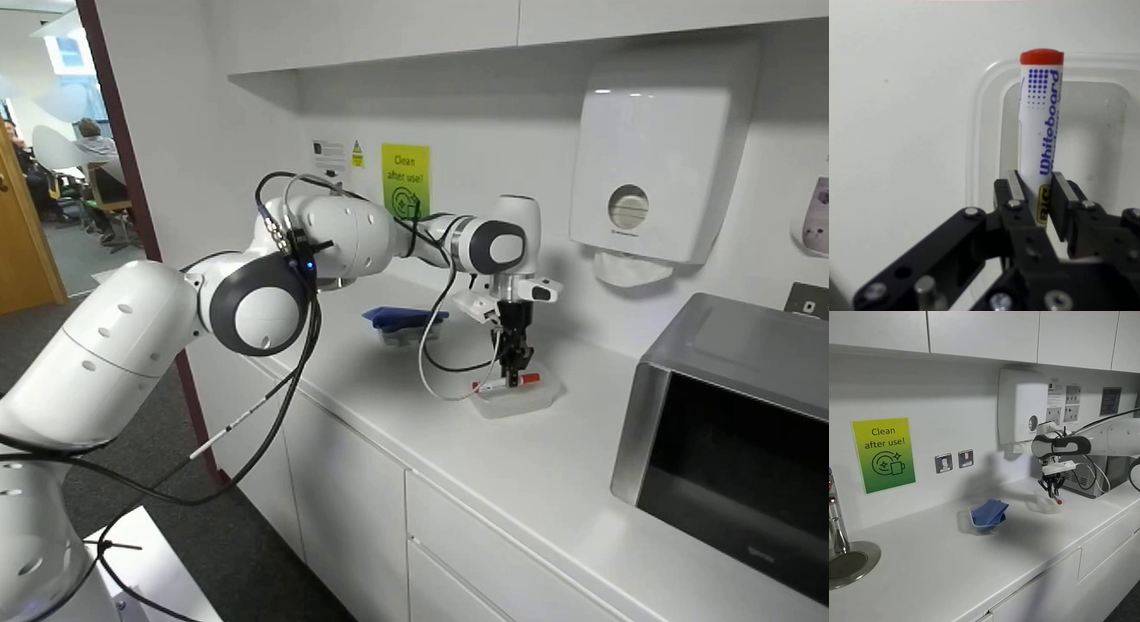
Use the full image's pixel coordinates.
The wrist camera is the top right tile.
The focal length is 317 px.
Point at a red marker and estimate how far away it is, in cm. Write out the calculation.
Location: (1041, 129)
Edge pixels: (1020, 135), (1056, 137)
Apparent size = √((1056 - 1020)² + (137 - 135)²) = 36 px
Physical size ≈ 1.7 cm
Depth = focal length × physical size / apparent size = 317 × 1.7 / 36 = 15.0 cm
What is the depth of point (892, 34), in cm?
22.6
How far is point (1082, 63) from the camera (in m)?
0.21
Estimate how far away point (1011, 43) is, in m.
0.21
